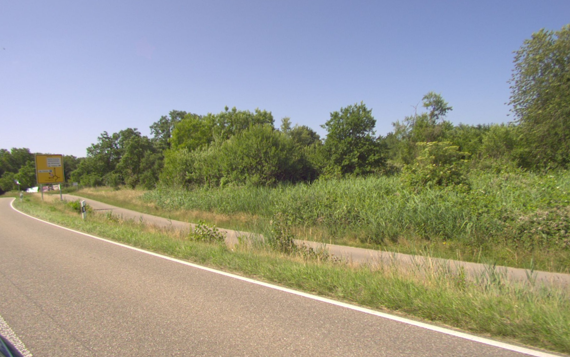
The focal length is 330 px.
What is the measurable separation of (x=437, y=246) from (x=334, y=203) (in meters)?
5.87

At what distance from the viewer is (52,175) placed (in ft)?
112

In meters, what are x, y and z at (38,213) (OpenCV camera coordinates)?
(-13.27, 1.79, 17.46)

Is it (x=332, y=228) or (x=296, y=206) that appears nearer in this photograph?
(x=332, y=228)

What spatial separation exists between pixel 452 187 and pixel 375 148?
43.9 ft

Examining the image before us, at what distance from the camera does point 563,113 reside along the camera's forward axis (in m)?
27.8

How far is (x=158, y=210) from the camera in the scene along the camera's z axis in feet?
96.9

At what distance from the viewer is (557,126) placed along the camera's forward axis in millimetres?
29676

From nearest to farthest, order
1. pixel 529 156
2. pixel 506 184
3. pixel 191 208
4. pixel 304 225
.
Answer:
1. pixel 304 225
2. pixel 506 184
3. pixel 191 208
4. pixel 529 156

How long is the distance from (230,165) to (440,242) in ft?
59.3

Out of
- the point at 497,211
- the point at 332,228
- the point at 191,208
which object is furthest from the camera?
the point at 191,208

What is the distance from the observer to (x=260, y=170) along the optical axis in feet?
89.7

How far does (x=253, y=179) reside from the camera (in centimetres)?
2441

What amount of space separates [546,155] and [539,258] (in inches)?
943

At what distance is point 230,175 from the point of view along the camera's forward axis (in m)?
27.6

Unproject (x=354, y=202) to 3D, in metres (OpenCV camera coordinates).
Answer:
(3.76, 1.24, 18.23)

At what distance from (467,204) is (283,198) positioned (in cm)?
1059

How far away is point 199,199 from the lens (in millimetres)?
24954

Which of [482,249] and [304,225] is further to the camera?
[304,225]

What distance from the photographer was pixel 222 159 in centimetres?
2703

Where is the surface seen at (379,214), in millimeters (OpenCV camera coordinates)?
(4307, 1594, 15441)

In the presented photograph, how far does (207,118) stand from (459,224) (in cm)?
4360

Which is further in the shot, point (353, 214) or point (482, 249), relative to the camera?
point (353, 214)
